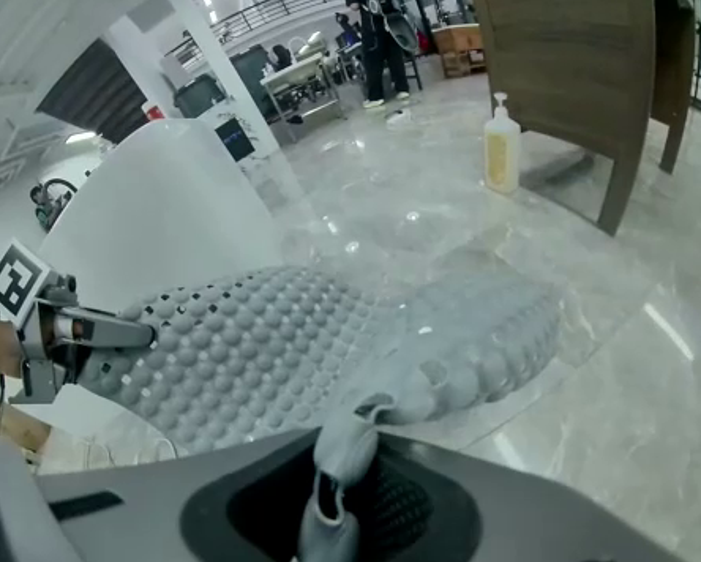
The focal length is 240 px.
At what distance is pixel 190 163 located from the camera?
43.6 centimetres

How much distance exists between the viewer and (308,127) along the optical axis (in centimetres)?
276.0

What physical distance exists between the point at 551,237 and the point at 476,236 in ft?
0.678

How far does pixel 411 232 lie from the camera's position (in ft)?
2.370

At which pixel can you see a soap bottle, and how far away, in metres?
[506, 144], 0.592 metres

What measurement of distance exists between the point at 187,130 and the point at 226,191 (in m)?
0.199

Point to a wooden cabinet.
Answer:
(577,49)

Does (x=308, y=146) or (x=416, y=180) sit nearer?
(x=416, y=180)

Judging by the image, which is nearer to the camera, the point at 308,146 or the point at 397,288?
the point at 397,288

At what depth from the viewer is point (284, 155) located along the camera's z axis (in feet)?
7.483

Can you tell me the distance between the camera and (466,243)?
0.613m

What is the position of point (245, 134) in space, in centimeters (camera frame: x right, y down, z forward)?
(-109.8, -159.0, 225.4)

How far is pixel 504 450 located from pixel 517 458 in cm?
2.5

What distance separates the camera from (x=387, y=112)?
2106mm

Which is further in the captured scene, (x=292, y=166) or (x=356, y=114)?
(x=356, y=114)

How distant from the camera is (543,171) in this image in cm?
72.5

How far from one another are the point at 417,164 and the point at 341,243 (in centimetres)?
58.3

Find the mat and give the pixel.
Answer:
[294, 340]

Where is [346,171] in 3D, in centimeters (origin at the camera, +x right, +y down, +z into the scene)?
(-2.0, -61.1, 127.9)

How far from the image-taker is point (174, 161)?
395 millimetres
